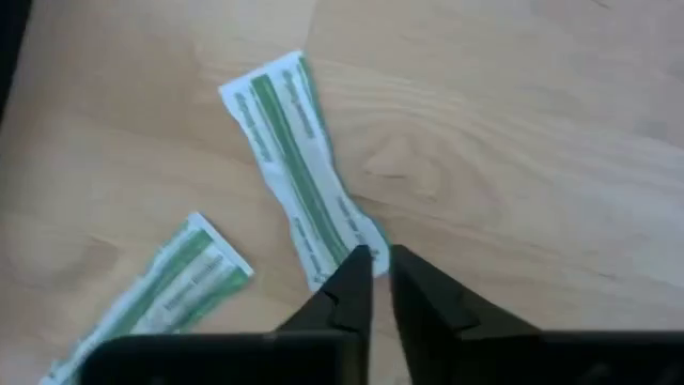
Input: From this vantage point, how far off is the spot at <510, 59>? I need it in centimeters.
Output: 12.8
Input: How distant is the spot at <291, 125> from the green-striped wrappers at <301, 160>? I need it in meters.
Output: 0.015
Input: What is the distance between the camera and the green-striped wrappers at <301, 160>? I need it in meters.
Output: 0.136
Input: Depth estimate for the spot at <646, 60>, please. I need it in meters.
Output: 0.123
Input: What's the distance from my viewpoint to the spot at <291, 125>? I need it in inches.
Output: 5.4
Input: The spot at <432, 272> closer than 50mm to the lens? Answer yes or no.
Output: no
